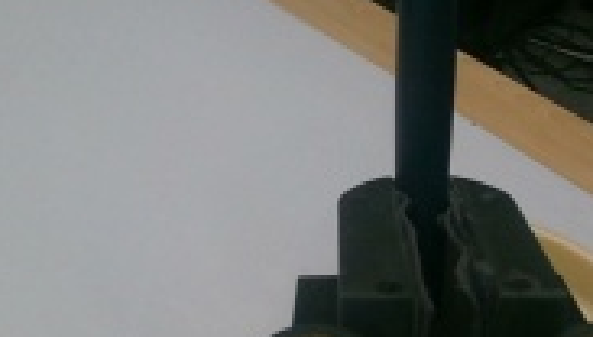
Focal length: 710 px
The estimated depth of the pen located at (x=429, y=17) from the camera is 0.09 m.
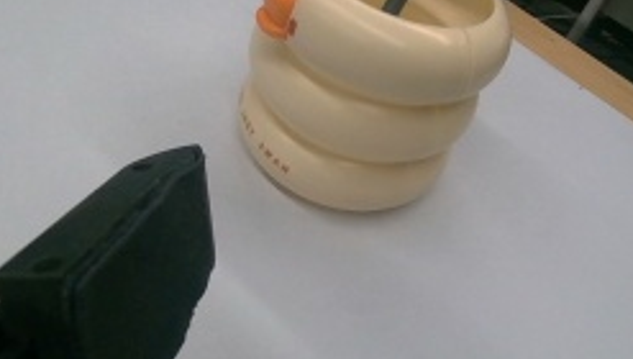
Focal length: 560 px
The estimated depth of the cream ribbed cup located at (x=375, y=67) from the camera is 0.19 m.
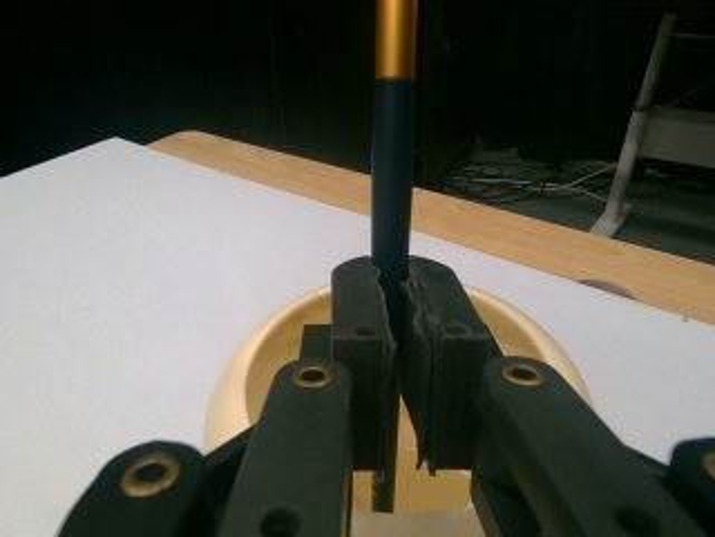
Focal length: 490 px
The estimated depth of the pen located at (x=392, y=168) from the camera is 0.09 m.
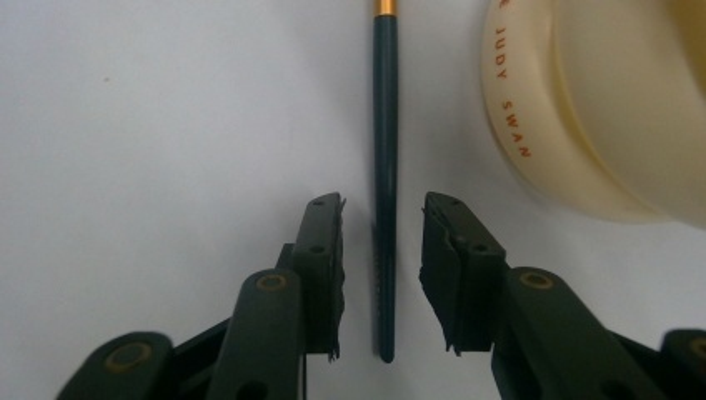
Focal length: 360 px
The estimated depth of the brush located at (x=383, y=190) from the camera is 0.11 m.
